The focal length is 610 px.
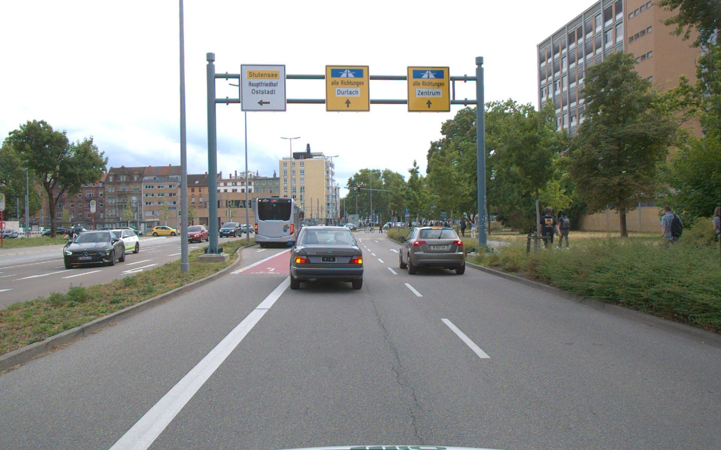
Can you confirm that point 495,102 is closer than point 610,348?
No

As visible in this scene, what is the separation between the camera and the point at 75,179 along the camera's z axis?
61834 millimetres

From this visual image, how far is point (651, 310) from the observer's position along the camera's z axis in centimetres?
960

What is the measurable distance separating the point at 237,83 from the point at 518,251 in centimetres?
1216

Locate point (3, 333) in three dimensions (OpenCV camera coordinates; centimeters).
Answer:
(-466, 137, 778)

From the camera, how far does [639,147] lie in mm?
38304

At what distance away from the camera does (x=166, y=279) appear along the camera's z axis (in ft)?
50.0

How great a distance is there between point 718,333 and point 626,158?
3173cm

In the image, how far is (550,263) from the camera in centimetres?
1392

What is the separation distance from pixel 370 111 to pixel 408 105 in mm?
1657

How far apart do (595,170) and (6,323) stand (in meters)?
35.5

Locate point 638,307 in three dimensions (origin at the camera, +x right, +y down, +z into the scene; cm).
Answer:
(452, 136, 1006)

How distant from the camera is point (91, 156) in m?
59.8

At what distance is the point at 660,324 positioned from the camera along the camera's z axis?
901 cm

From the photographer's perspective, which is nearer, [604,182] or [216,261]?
[216,261]

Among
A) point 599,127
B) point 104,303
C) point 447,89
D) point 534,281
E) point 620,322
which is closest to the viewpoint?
point 620,322

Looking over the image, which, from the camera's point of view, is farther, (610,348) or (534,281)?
(534,281)

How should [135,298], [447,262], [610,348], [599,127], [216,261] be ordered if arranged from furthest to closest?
[599,127] > [216,261] > [447,262] > [135,298] > [610,348]

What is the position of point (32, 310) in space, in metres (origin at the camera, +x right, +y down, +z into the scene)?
(-5.39, 1.38, 9.79)

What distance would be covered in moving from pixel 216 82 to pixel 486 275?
41.7 feet

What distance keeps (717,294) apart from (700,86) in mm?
34614

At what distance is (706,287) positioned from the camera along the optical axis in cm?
826

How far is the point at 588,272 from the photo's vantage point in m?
11.8
